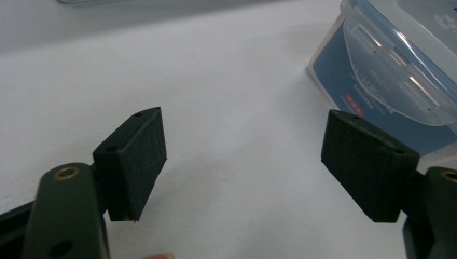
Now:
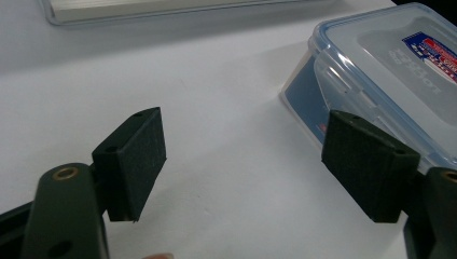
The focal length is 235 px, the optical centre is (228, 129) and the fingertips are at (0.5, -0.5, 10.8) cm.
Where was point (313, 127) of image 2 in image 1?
[337, 99]
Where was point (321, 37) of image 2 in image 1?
out of view
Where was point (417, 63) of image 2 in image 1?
out of view
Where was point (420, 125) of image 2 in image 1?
out of view
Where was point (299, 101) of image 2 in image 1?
[326, 72]
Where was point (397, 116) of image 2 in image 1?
[433, 73]
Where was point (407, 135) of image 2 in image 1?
[443, 95]
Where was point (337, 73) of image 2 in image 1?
[368, 31]
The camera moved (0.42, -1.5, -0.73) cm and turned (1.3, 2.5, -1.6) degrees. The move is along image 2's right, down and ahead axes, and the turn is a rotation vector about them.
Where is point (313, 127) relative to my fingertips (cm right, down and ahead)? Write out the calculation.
Same point in image 1: (337, 99)
Lens distortion: small
Without the rotation = (337, 99) rotated by (-1.3, -2.5, 1.6) degrees = (325, 108)
Disparity in y = 108 - 127 = -19 px
Pixels from centre = 108 - 129 = -21 px
Depth = (focal length · move down - pixels from centre · move ahead) / disparity = (235 · (-1.5) - (-21) · (-0.73)) / (-19) = (-352.5 - 15.33) / (-19) = -367.83 / (-19) = 19.4 cm
Right of the camera = (x - centre x) · depth / focal length = (313 - 228) · 19.4 / 235 = 7.0 cm
Down from the camera = (y - centre y) · depth / focal length = (127 - 129) · 19.4 / 235 = -0.2 cm
Offset = (right, down, depth) - fingertips = (7.0, -0.2, 19.4) - (0.5, -0.5, 10.8) = (6.5, 0.3, 8.6) cm
If I closed now, would that point be between the fingertips? no
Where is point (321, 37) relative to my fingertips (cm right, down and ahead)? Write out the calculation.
Same point in image 1: out of view, so can't triangulate
Depth ≈ 15.4 cm
Right of the camera = (x - centre x) · depth / focal length = (321 - 228) · 15.4 / 235 = 6.1 cm
Down from the camera = (y - centre y) · depth / focal length = (37 - 129) · 15.4 / 235 = -6.0 cm
Offset = (right, down, depth) - fingertips = (6.1, -6.0, 15.4) - (0.5, -0.5, 10.8) = (5.6, -5.5, 4.6) cm
If I closed now, would that point be between the fingertips? no
